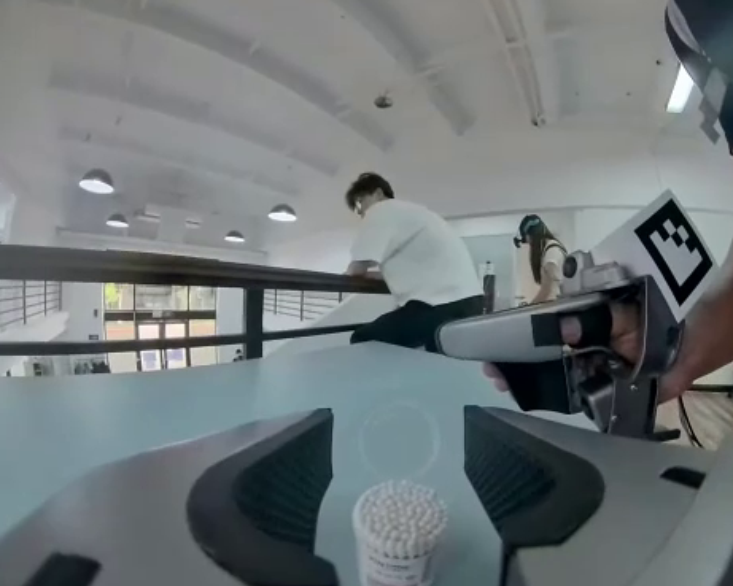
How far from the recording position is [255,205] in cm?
550.6

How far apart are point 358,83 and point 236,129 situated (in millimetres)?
2163

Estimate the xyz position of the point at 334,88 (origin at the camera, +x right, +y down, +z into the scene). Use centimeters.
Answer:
(-51.0, -277.1, 267.8)

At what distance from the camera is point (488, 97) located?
2.318 metres

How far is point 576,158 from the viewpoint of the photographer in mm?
2103

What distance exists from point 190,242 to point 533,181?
7.004 m

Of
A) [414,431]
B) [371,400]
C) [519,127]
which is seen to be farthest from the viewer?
[519,127]

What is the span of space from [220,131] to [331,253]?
9.724 ft

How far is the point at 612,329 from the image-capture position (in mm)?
99

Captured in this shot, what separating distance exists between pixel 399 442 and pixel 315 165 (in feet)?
16.348

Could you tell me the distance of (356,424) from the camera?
350mm

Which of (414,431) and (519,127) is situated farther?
(519,127)

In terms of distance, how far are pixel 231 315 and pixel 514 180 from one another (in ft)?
21.238

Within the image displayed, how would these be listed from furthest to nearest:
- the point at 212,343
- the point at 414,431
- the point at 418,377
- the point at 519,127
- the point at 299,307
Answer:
the point at 299,307, the point at 519,127, the point at 212,343, the point at 418,377, the point at 414,431

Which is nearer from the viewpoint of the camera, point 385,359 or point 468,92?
point 385,359

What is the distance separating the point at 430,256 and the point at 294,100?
11.485 feet

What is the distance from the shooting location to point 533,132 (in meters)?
2.402

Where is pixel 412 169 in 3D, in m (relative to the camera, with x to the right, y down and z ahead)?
(0.718, -2.038, 3.606)

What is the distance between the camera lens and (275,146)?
380.7cm

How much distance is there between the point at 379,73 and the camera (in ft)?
7.740

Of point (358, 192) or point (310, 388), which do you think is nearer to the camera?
point (310, 388)

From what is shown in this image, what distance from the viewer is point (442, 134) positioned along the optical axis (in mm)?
3234

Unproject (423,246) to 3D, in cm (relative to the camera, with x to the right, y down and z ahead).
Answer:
(24.2, -19.8, 99.1)
